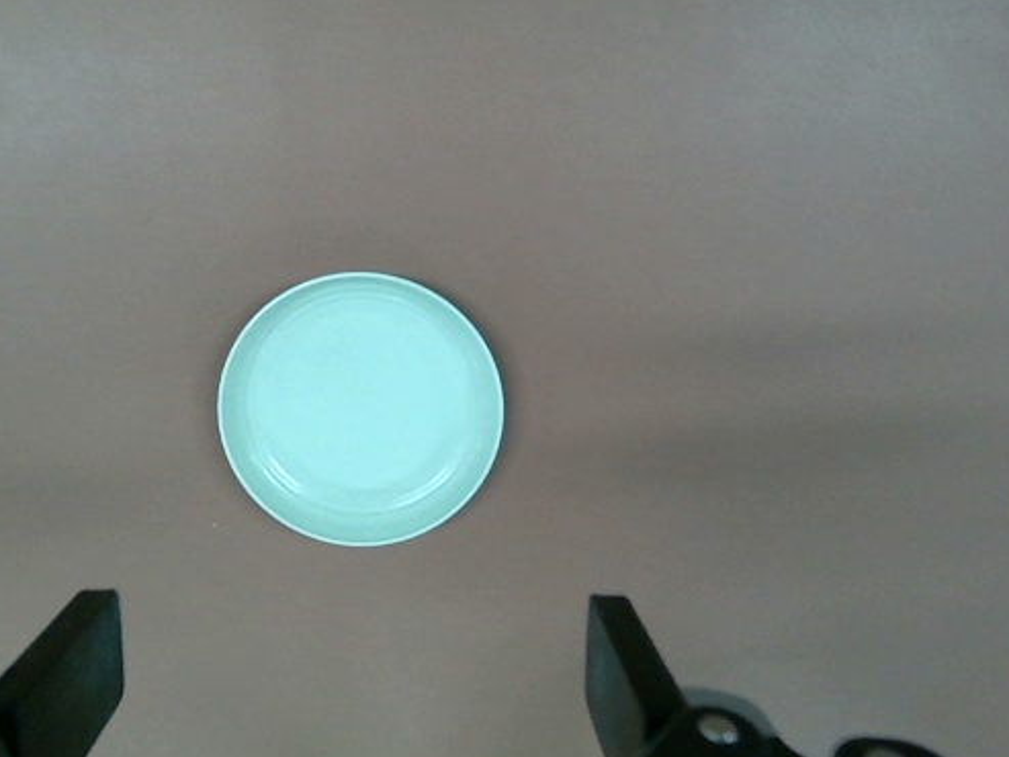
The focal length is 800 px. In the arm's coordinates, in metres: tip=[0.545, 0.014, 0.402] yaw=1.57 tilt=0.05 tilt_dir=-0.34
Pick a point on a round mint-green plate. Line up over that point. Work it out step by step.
Round mint-green plate: pixel (361, 404)
Going straight down, the gripper lands at: (402, 318)
Offset right in the image ≈ -0.031 m
Offset up in the image ≈ -0.063 m
Image right, in the arm's axes = (cos(yaw), sin(yaw)) = (cos(1.57), sin(1.57)) = (0.001, 1.000)
Image up, in the arm's axes = (-sin(yaw), cos(yaw)) = (-1.000, 0.001)
Move = offset right × image right + offset up × image up = -0.031 × (0.001, 1.000) + (-0.063) × (-1.000, 0.001) = (0.063, -0.031) m
New position = tip + move = (0.545, 0.014) + (0.063, -0.031) = (0.608, -0.017) m
Length of the move = √(0.063² + (-0.031)²) = 0.070 m
Already lined up (within 0.02 m)? 0.070 ≥ 0.02, so no
